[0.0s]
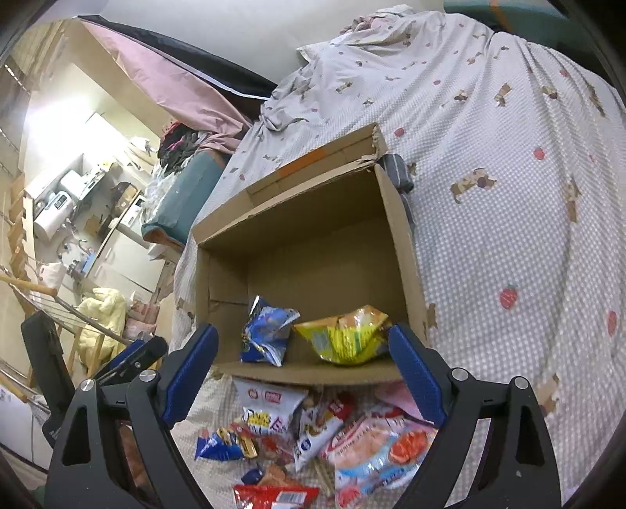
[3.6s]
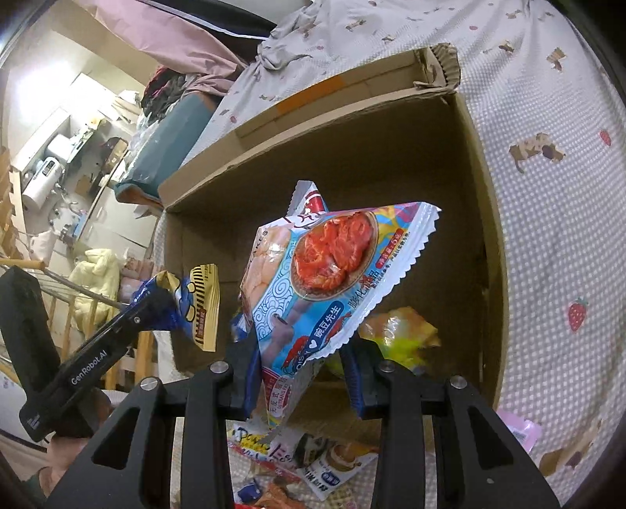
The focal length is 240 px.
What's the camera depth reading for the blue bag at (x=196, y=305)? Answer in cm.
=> about 16.5 centimetres
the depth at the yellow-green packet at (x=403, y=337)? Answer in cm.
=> about 13.7 centimetres
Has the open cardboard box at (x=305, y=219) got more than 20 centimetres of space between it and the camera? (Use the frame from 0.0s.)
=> yes
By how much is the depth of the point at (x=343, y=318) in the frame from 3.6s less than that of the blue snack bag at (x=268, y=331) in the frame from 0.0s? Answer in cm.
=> 20.7 centimetres
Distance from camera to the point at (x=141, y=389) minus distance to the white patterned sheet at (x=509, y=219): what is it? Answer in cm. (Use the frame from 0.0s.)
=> about -14.4 centimetres
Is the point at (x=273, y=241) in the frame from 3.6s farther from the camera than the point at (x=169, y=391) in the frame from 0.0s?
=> yes
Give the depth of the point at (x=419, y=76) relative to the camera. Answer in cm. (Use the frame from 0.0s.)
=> about 44.7 centimetres
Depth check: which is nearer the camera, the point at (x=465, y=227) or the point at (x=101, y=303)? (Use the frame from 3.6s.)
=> the point at (x=465, y=227)
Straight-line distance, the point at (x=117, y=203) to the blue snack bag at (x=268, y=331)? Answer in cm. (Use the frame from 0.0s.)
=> about 306.8 centimetres
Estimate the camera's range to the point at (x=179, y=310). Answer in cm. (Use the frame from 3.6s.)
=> about 16.5 centimetres
